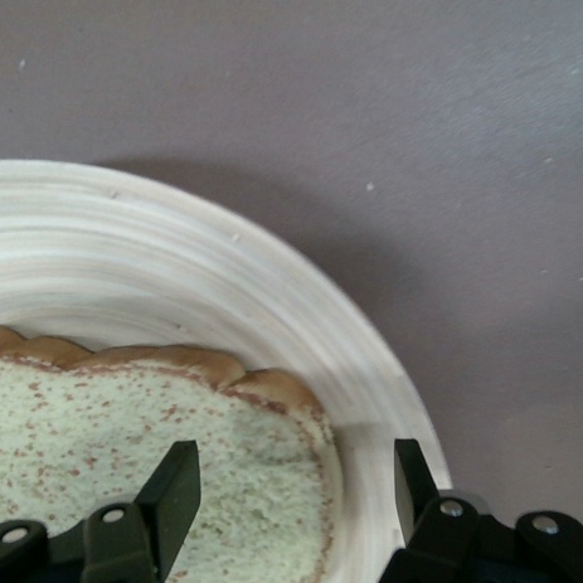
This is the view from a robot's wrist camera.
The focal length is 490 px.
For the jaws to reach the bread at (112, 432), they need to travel 7 cm left, 0 cm up and 2 cm forward.
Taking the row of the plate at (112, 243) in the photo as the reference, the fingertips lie below it.
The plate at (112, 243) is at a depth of 16 cm.
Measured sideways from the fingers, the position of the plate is 6 cm left.
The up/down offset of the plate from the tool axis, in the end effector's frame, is 7 cm up.
